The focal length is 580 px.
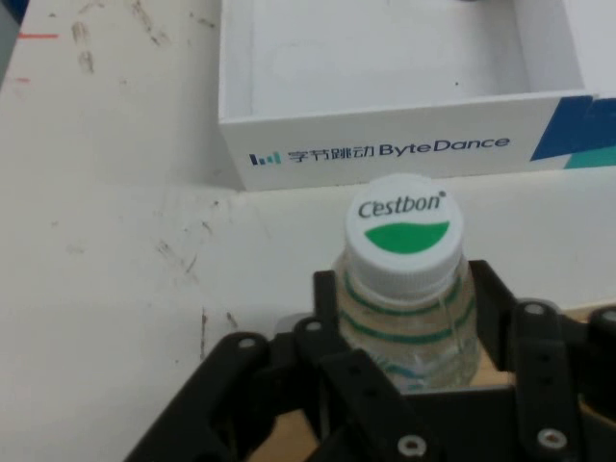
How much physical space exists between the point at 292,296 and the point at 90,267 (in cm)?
12.8

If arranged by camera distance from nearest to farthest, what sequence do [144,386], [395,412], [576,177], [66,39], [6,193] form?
[395,412] → [144,386] → [576,177] → [6,193] → [66,39]

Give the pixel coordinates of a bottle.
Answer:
(406, 289)

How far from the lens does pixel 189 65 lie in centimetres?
42.3

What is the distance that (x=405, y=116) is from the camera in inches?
12.10

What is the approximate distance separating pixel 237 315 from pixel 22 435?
13.2 cm

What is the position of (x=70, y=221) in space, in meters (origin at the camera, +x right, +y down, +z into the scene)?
(-0.153, -0.005, 0.378)

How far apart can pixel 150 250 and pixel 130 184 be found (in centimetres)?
5.3

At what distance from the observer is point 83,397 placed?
0.33 metres

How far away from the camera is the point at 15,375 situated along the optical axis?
33.6 centimetres

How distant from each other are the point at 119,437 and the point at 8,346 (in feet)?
0.30

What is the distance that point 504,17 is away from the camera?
0.41 meters

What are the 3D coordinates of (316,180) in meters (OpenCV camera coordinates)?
(0.005, -0.031, 0.363)

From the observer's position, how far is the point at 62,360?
0.34m

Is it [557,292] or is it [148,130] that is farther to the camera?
[148,130]

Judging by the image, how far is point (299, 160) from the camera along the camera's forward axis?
1.121ft

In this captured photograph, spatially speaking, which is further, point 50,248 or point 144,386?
point 50,248

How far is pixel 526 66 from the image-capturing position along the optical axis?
389 mm
